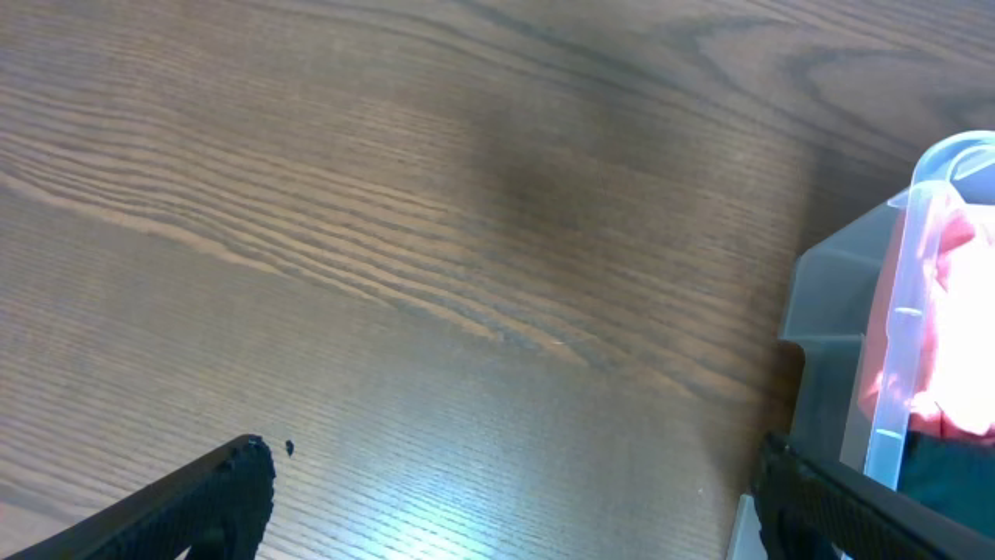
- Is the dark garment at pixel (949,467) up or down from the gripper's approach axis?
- down
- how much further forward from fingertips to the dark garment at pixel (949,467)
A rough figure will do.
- 3 inches
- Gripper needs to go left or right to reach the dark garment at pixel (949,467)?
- right
